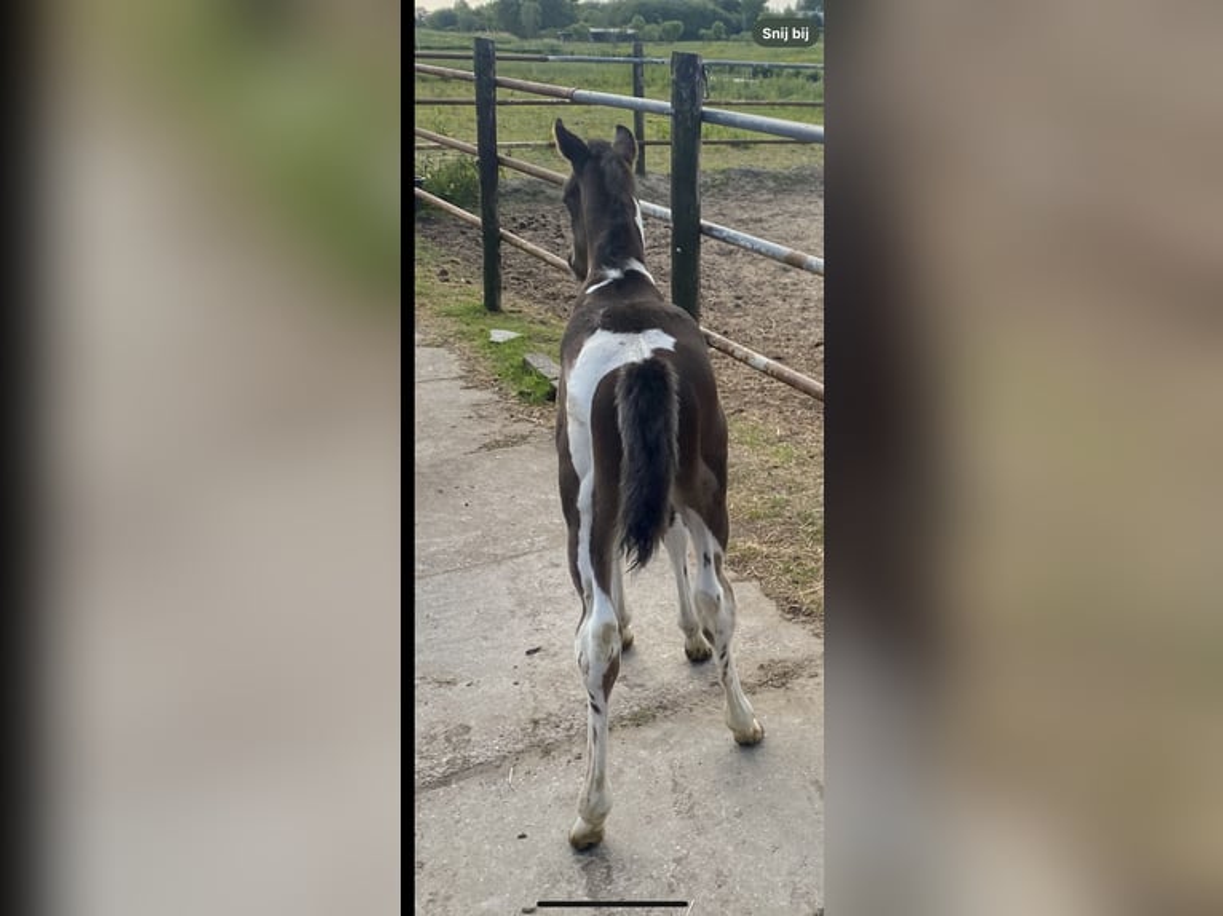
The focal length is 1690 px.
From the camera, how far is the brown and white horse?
2.71 metres

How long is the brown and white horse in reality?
1.15 metres

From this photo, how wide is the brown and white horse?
0.26 metres

